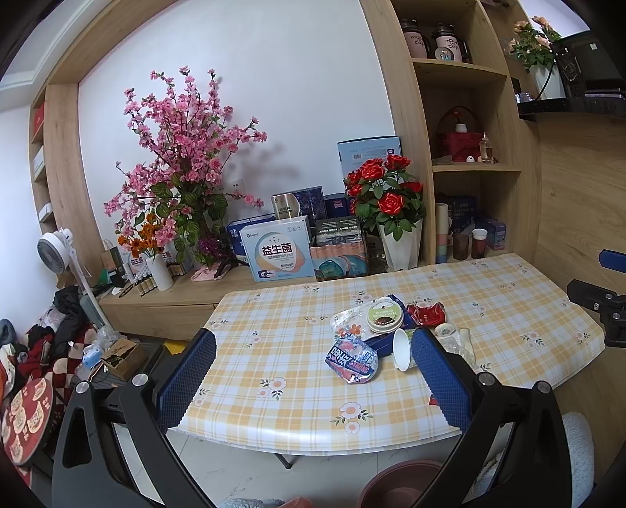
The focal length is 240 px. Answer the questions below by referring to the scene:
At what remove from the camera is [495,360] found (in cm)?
37.4

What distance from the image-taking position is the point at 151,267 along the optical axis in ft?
3.530

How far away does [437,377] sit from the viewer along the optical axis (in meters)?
0.082

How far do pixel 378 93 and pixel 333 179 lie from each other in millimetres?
481

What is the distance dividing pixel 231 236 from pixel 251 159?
39.5 centimetres

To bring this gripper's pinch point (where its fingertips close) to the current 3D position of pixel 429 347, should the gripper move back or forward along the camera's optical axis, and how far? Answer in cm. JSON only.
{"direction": "back", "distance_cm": 3.9}

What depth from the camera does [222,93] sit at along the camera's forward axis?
942mm

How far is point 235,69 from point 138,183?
28.61 inches

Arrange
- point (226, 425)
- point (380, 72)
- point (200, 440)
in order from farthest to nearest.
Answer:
point (380, 72) > point (200, 440) > point (226, 425)

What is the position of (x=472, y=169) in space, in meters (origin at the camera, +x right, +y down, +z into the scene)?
(0.544, -0.306, 0.636)

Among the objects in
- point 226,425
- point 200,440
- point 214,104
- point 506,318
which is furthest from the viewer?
point 214,104

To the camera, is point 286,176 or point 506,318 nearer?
point 506,318

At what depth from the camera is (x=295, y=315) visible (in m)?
0.703

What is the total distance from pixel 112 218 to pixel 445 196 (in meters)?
2.109

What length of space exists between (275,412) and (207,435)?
167 millimetres

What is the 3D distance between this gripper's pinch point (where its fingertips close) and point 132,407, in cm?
10.0

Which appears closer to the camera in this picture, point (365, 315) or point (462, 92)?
point (365, 315)

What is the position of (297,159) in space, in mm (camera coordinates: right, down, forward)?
(-63, -471, 1059)

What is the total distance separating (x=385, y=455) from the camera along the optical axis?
0.612 meters

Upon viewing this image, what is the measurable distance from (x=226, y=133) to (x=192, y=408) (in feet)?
3.074

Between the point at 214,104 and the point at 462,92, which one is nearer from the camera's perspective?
the point at 462,92

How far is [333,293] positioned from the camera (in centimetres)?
77.2

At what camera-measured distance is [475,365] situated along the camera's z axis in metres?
0.384

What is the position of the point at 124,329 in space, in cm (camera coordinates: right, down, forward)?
(-123.8, 46.3, 118.7)

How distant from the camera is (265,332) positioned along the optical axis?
0.649 meters

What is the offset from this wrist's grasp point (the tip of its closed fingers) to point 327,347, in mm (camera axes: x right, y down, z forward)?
(40, 177, 423)

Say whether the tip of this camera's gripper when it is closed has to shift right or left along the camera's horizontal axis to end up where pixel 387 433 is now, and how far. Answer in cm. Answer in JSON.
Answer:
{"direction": "right", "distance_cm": 13.2}
